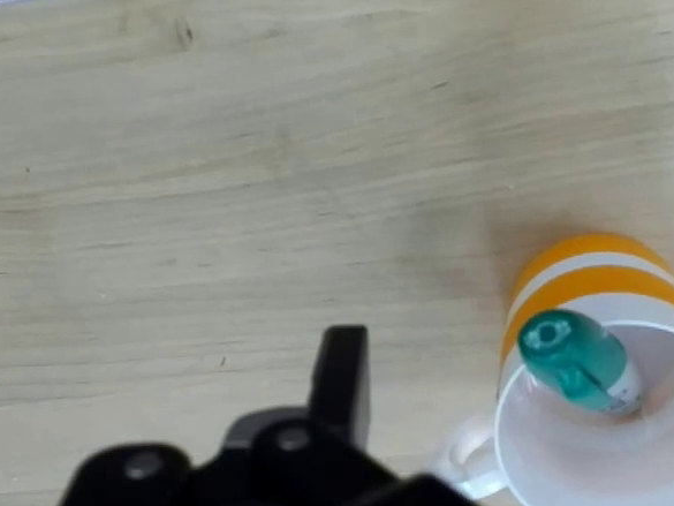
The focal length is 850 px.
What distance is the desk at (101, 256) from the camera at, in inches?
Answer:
13.1 inches
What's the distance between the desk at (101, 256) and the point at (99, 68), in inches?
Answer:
2.8 inches
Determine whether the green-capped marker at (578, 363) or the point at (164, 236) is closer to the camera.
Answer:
The green-capped marker at (578, 363)
